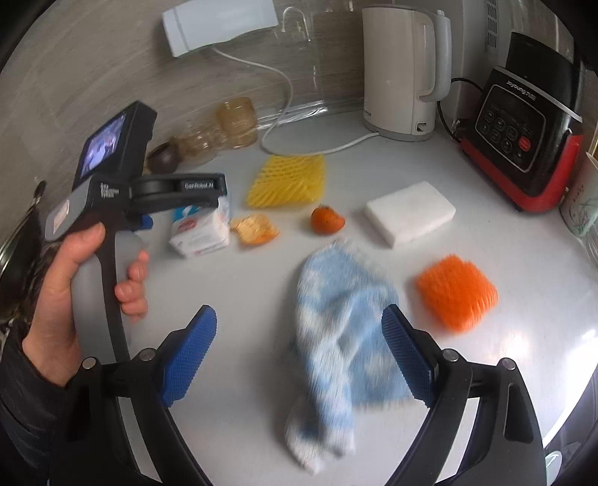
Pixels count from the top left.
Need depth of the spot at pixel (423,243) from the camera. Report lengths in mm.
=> 232mm.
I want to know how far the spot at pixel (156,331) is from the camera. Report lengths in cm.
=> 21.7cm.
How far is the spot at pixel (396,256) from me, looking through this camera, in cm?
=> 22.8cm.
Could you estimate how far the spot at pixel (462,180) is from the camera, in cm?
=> 28.2cm.
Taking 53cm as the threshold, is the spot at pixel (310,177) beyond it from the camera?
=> No.
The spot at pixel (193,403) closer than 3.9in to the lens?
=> No.
